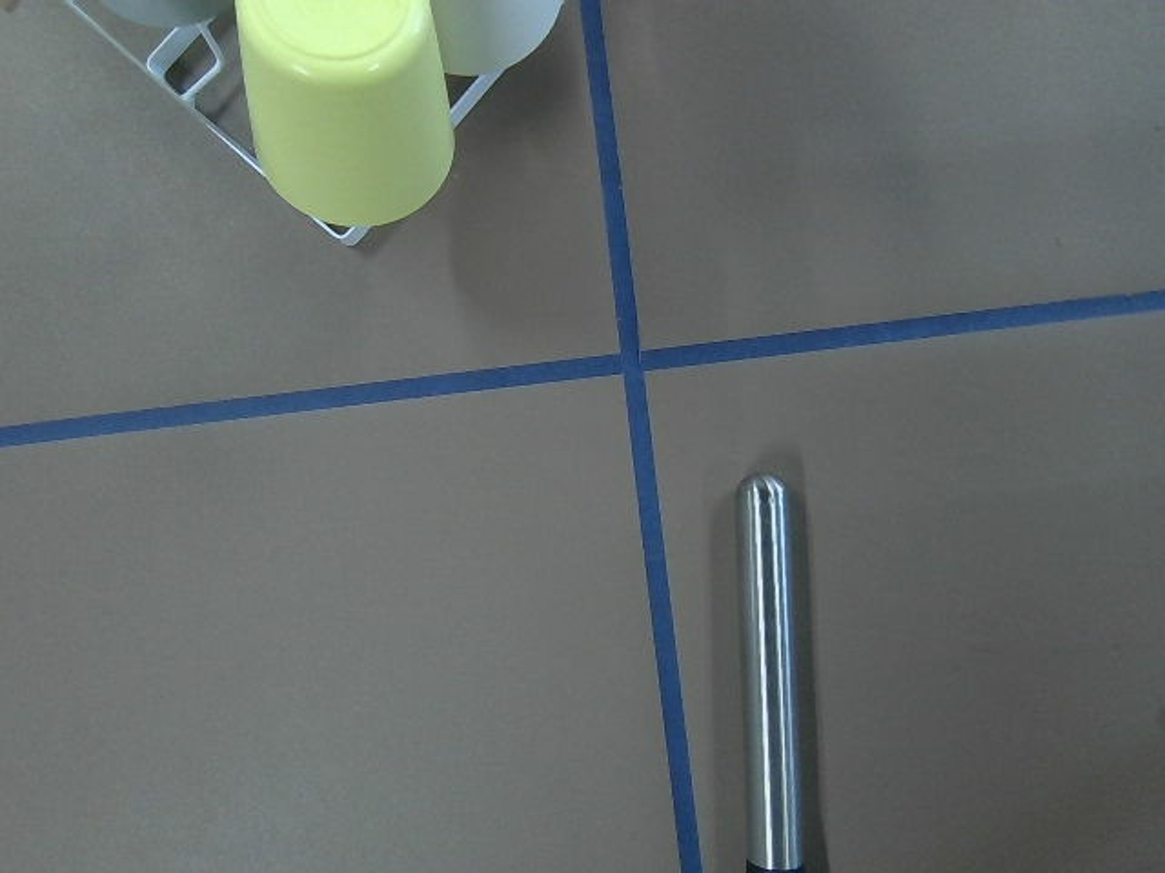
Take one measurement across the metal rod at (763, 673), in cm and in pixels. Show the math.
Actual span ≈ 2.2 cm
Endpoints: (744, 674), (794, 672)
Span in pixels = √((794 − 744)² + (674 − 672)²) = 50 px
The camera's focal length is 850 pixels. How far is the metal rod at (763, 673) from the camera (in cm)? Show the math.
Distance = focal length × actual span ÷ span in pixels = 850 × 2.2 ÷ 50 = 37.4 cm
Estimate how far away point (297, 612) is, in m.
0.41
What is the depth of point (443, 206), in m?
0.41
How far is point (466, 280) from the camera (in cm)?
40.8
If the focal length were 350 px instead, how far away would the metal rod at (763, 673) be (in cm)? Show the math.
Distance = focal length × actual span ÷ span in pixels = 350 × 2.2 ÷ 50 = 15.4 cm
